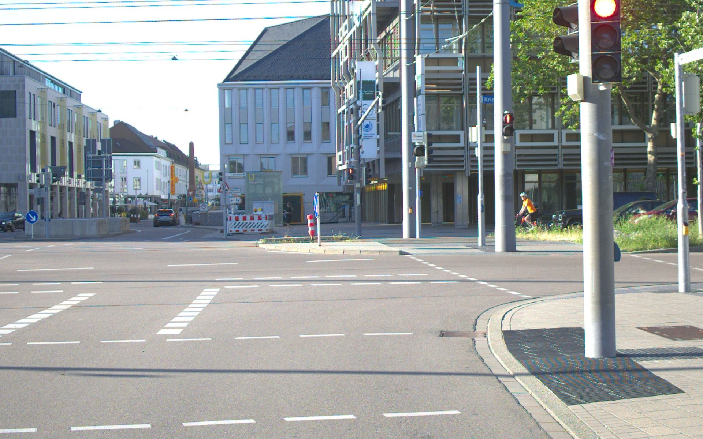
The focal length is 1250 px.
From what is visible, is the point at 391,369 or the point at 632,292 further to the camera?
the point at 632,292

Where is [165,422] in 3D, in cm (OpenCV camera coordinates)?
(-124, 139, 846)

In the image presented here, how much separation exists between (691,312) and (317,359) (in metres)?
5.82

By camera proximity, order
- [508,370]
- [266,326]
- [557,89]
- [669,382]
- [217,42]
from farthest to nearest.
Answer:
[557,89]
[217,42]
[266,326]
[508,370]
[669,382]

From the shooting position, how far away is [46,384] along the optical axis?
10.0 m

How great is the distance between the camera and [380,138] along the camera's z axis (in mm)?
66895

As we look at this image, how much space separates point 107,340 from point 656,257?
16912 mm

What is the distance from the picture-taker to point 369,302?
1777 cm

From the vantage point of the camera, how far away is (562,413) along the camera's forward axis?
343 inches

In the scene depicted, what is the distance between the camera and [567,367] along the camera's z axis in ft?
36.0

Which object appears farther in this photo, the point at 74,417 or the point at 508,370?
the point at 508,370

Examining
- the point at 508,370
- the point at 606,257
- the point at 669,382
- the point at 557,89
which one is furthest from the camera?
the point at 557,89

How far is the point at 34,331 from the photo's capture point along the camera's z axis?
13.9 meters

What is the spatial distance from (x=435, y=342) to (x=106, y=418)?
16.9ft

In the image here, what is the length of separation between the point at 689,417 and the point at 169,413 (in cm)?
353

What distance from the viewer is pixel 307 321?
1489 centimetres

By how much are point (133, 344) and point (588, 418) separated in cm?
568

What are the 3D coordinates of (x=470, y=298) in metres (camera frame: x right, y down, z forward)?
(1.77, 1.21, 18.36)

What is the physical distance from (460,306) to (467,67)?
4967 centimetres

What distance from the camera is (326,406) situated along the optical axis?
9.08 metres

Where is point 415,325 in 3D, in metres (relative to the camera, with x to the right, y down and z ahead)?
(0.76, 1.27, 14.42)

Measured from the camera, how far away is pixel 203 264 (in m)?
26.1

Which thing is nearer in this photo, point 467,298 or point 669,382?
point 669,382
